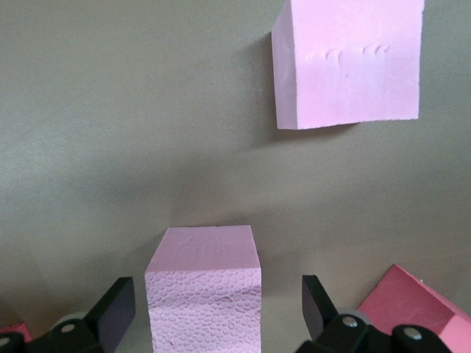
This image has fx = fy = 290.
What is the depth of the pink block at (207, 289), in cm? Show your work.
Physical size ≈ 5.8 cm
Edges: (146, 289), (260, 289)
Apparent size = 260 - 146 = 114 px
Depth = focal length × physical size / apparent size = 290 × 5.8 / 114 = 14.8 cm
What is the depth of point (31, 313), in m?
0.212
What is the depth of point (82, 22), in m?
0.177
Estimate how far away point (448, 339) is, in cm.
16.0
